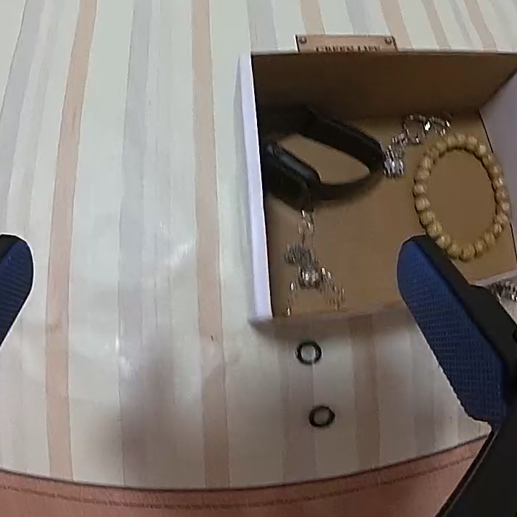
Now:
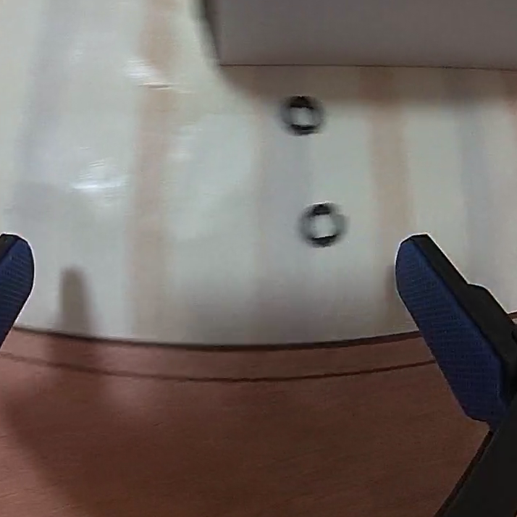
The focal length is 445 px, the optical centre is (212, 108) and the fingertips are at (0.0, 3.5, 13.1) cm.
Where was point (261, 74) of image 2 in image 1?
[280, 327]
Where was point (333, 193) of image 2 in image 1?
[327, 399]
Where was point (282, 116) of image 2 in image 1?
[295, 353]
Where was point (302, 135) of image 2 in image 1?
[307, 365]
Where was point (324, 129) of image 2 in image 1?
[322, 360]
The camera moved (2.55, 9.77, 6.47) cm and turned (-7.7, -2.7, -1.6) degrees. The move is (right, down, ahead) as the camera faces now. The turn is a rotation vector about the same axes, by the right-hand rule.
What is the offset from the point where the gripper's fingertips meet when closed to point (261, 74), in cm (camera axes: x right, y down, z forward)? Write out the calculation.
Match in image 1: (280, 327)
Lens distortion: too large to triangulate
Estimated depth ≈ 15.7 cm
Right of the camera = (x - centre x) * depth / focal length = (261 - 212) * 15.7 / 445 = 1.7 cm
Down from the camera = (y - centre y) * depth / focal length = (74 - 108) * 15.7 / 445 = -1.2 cm
Offset = (right, down, depth) - fingertips = (1.7, -1.2, 15.7) - (0.0, 3.5, 13.1) = (1.7, -4.7, 2.6) cm
Between the fingers? no
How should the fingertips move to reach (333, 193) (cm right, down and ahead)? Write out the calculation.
Match in image 1: (327, 399)
Lens distortion: too large to triangulate
Estimated depth ≈ 14.1 cm
Right of the camera ≈ 4.0 cm
Down from the camera ≈ 2.8 cm
Offset = (right, down, depth) - fingertips = (4.0, 2.8, 14.1) - (0.0, 3.5, 13.1) = (4.0, -0.7, 1.0) cm
Between the fingers? maybe
